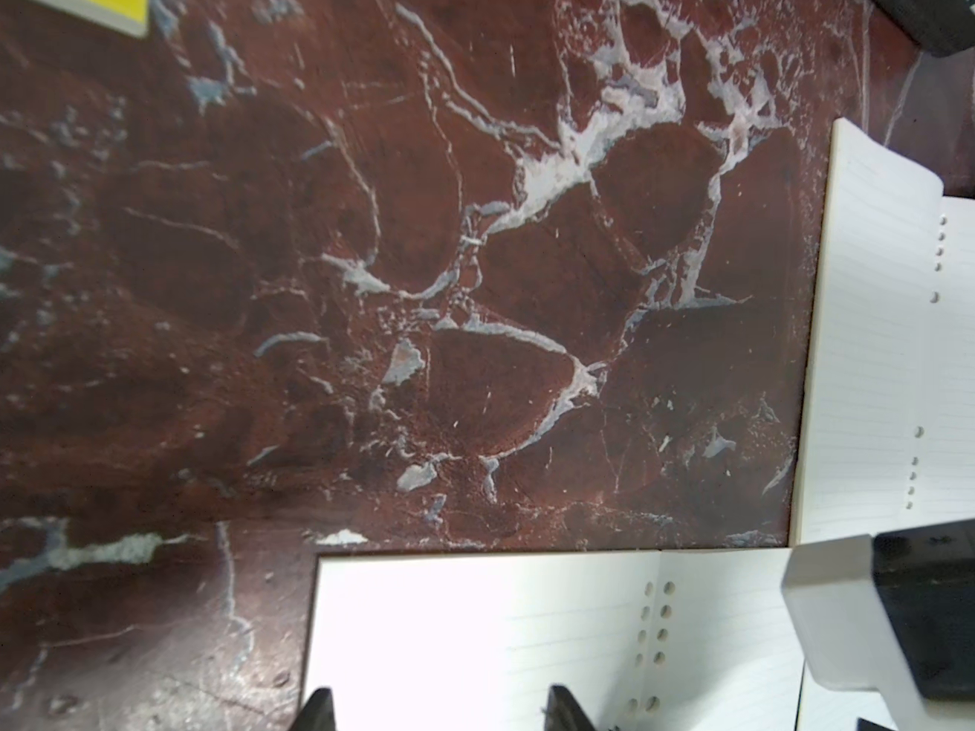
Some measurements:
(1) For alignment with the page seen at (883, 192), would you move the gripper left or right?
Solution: Relative to the end effector, the page seen at (883, 192) falls on the right.
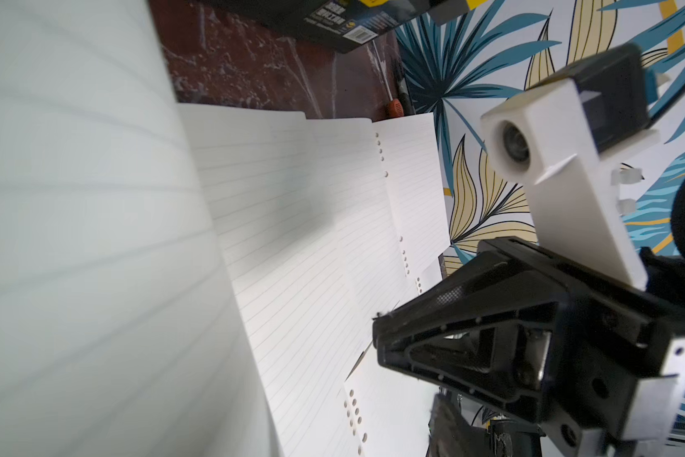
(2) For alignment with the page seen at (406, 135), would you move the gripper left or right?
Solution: Relative to the end effector, the page seen at (406, 135) falls on the right.
